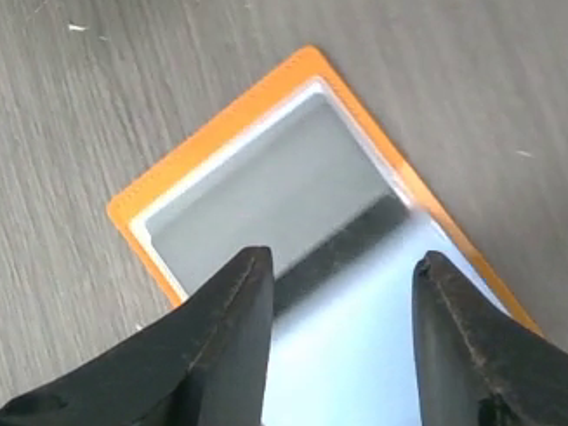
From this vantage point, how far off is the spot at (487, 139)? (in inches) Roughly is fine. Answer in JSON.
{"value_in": 11}

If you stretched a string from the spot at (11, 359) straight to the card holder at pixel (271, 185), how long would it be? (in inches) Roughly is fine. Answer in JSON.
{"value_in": 5}

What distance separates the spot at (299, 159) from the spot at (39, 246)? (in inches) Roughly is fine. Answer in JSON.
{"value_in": 4}

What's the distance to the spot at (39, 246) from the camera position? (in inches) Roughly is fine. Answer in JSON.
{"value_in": 12}

